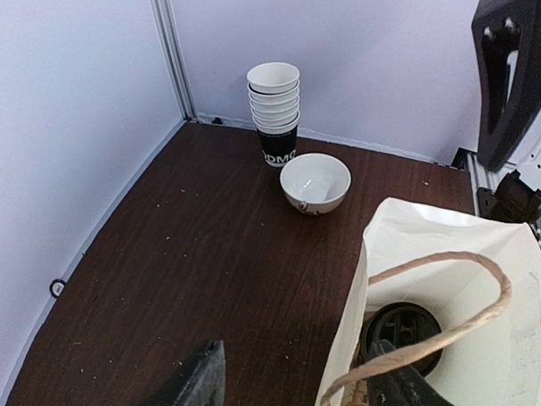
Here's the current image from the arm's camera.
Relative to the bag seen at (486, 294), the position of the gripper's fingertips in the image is lower.
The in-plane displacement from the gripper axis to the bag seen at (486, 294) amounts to 176 millimetres to the right and 86 millimetres down.
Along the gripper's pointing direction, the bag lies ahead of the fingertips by 112 millimetres.
